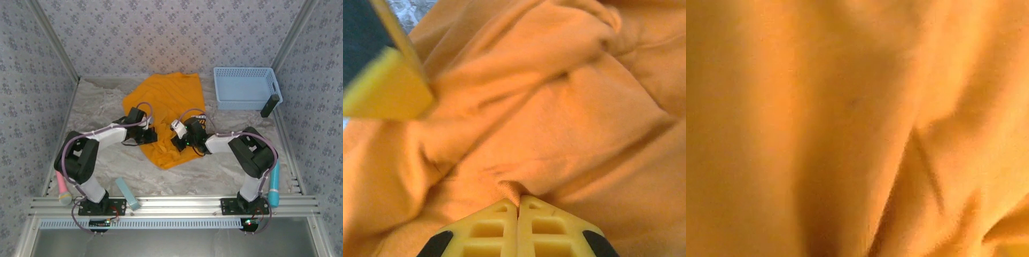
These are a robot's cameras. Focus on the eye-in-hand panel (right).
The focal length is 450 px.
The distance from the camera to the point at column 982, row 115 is 0.115m.
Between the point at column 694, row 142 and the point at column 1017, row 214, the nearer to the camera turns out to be the point at column 694, row 142.
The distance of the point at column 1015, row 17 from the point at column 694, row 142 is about 0.088m.
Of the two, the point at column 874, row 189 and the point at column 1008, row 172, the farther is the point at column 1008, row 172.
